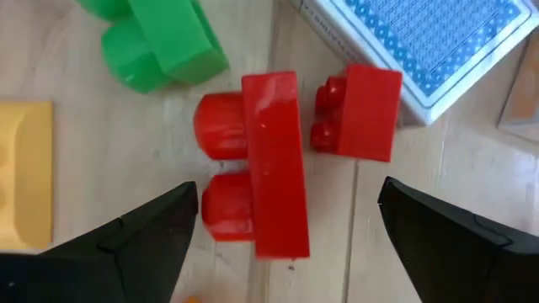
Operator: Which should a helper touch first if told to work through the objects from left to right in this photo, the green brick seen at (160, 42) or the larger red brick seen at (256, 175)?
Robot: The green brick.
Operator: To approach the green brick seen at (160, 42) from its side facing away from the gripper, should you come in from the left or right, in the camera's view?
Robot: Left.
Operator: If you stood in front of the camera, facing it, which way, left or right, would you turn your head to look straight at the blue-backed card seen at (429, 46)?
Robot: Left.
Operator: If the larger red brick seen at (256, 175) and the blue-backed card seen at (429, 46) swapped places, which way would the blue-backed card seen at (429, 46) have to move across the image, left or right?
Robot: Left.
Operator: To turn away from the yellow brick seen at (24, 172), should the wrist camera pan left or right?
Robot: Right.
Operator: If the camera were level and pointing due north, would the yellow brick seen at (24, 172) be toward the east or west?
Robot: West.
